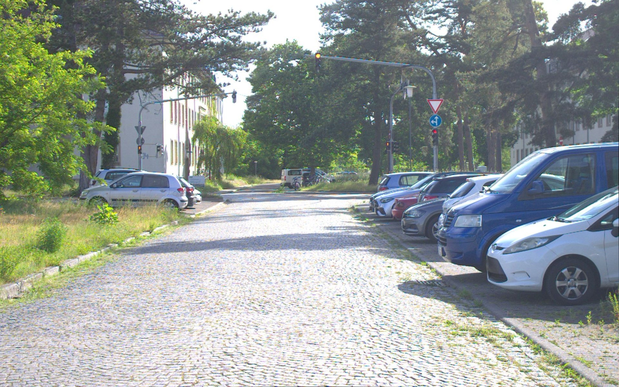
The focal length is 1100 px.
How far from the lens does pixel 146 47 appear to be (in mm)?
57746

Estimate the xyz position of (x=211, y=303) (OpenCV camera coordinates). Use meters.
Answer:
(-1.11, 1.32, 12.84)

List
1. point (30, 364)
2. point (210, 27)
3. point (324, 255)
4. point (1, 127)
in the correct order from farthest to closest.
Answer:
point (210, 27) → point (1, 127) → point (324, 255) → point (30, 364)

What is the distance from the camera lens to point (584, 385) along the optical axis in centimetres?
847

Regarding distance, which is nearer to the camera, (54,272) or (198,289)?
(198,289)

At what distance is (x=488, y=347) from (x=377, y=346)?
1.22m

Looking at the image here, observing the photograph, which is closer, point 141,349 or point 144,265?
point 141,349

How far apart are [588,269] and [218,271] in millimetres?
6012

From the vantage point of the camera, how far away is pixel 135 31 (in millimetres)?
60674

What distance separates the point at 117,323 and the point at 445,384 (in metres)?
4.46

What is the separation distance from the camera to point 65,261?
17.9 metres

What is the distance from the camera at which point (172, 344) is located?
978 centimetres

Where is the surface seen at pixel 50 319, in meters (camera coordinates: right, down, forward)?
(-2.81, 1.40, 12.06)

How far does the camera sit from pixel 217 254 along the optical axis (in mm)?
20216

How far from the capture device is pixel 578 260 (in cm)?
1314

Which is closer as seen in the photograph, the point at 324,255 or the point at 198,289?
the point at 198,289

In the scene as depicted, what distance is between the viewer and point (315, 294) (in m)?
13.9

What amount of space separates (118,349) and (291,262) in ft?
29.8

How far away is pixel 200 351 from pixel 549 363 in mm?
2966

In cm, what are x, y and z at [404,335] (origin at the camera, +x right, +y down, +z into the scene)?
(93, 139, 1057)

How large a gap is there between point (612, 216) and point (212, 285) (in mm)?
5322

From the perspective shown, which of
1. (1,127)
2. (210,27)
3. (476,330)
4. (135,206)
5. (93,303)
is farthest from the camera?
(210,27)

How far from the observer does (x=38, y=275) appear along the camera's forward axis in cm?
1628
